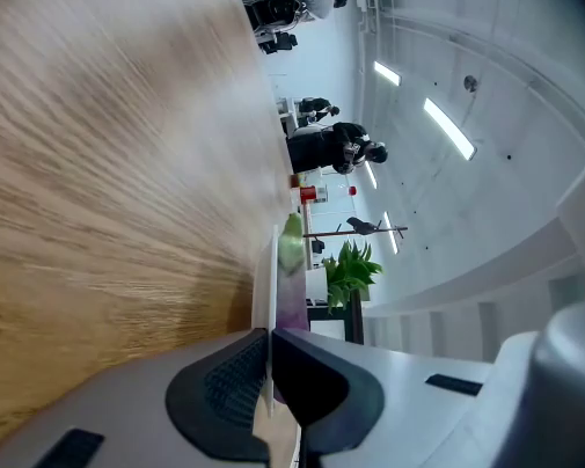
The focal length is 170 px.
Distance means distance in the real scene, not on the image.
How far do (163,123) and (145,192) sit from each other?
0.04 m

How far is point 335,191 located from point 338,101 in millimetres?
5704

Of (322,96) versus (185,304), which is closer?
(185,304)

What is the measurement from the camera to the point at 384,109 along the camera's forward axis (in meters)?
4.38

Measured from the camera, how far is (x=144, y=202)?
0.202ft

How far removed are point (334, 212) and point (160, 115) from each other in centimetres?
593.9

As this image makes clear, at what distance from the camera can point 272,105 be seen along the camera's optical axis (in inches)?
17.07

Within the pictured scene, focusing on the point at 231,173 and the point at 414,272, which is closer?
the point at 231,173

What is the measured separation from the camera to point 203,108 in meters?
0.11

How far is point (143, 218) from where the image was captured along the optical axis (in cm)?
6.1

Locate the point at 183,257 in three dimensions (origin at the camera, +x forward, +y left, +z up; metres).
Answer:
(0.085, 0.060, -0.013)

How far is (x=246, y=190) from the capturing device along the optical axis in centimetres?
19.2

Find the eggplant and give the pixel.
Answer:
[292,255]

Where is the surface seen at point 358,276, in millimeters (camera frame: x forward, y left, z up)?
(499, -196, -122)

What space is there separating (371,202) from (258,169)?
623.6 cm

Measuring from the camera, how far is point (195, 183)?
10.0 cm

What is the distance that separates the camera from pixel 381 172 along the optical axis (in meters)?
5.68

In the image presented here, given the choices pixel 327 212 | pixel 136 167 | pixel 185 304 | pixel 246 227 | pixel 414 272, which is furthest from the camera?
pixel 327 212
